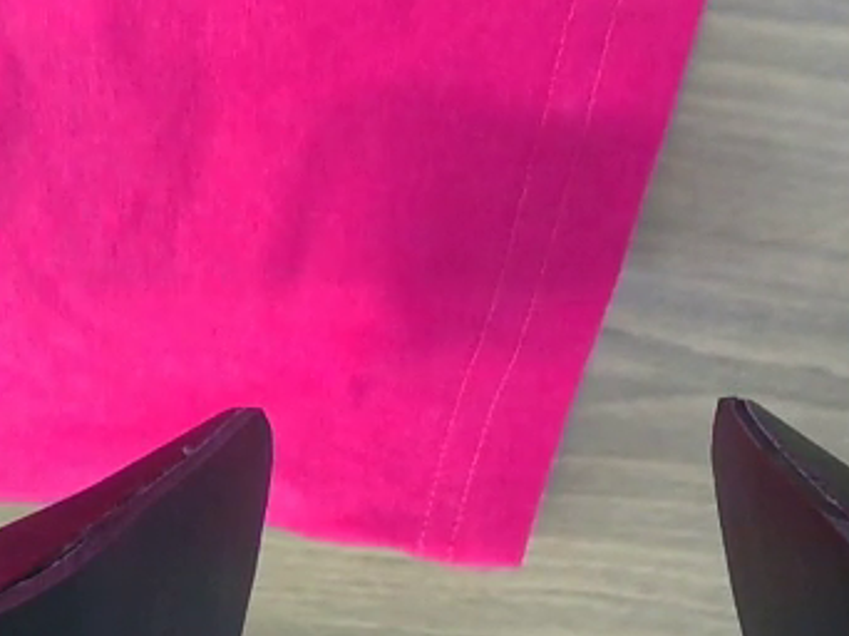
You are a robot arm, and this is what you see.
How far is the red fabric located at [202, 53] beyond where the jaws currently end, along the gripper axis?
4.8 cm

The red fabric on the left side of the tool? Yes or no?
Yes

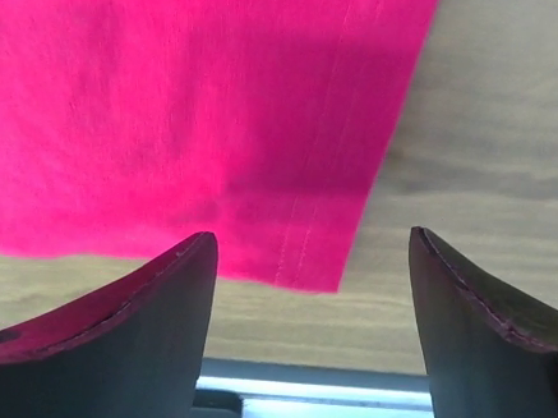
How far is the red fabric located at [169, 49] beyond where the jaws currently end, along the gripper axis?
2.6 cm

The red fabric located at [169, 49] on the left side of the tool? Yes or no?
Yes

